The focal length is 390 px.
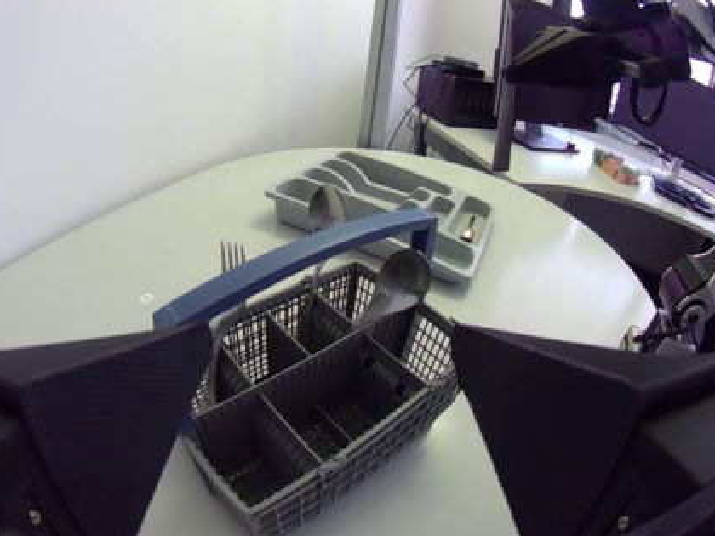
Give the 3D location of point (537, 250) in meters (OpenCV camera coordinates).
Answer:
(0.343, -0.027, 0.681)

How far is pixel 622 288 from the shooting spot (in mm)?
607

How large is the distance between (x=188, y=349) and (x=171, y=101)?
752 millimetres

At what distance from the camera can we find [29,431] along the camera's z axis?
0.115 feet

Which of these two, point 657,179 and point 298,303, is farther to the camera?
point 657,179

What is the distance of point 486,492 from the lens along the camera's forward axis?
0.306m

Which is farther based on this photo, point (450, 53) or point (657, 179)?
point (450, 53)

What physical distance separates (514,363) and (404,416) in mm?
192

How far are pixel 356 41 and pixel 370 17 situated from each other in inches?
5.04

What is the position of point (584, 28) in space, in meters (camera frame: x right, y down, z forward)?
(0.191, -0.188, 0.229)

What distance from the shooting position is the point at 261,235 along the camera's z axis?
0.613 m

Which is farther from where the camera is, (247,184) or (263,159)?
(263,159)

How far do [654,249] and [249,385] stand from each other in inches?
103.00

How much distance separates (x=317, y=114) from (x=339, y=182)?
1.840 ft

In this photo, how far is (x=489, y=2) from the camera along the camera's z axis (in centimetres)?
167.9

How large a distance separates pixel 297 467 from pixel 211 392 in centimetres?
9.3

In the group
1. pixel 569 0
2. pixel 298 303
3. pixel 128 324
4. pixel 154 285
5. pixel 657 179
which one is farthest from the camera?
pixel 569 0

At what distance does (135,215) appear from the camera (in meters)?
0.617

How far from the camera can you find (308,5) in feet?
2.919

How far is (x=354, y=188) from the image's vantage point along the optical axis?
0.775 m

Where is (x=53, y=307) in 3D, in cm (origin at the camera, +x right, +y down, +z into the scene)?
(-40.8, 6.4, 40.4)

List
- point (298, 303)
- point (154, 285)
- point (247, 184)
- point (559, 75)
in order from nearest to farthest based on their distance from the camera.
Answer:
point (559, 75)
point (298, 303)
point (154, 285)
point (247, 184)

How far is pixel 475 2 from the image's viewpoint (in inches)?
67.22
